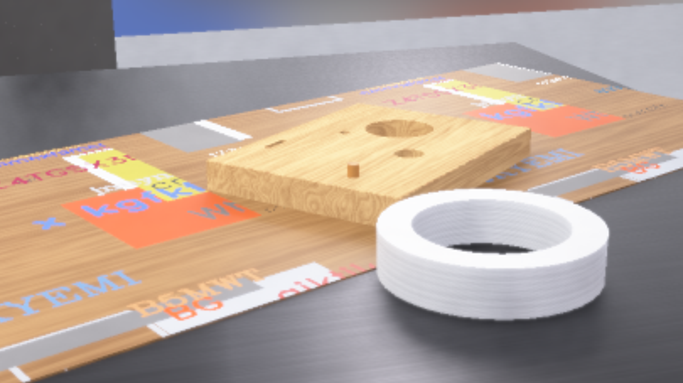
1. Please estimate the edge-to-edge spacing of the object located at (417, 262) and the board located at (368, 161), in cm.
1.4 cm
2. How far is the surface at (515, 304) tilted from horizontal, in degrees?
90 degrees
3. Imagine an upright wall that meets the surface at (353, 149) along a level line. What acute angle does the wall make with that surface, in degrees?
90 degrees
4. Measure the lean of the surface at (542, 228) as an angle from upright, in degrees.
0 degrees
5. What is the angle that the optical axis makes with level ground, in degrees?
18 degrees
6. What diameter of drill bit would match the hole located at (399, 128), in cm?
4.5 cm
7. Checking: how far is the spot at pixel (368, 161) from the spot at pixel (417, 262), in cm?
16.4 cm
